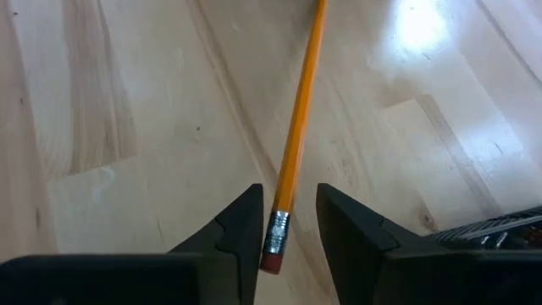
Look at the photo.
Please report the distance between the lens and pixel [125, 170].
Somewhere near 13.7 centimeters.
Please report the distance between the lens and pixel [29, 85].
Somewhere near 14.1 centimeters.
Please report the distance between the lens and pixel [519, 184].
Somewhere near 17.0 centimeters.
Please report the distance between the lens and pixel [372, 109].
Somewhere near 17.0 centimeters.
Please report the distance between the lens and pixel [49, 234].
Somewhere near 12.3 centimeters.
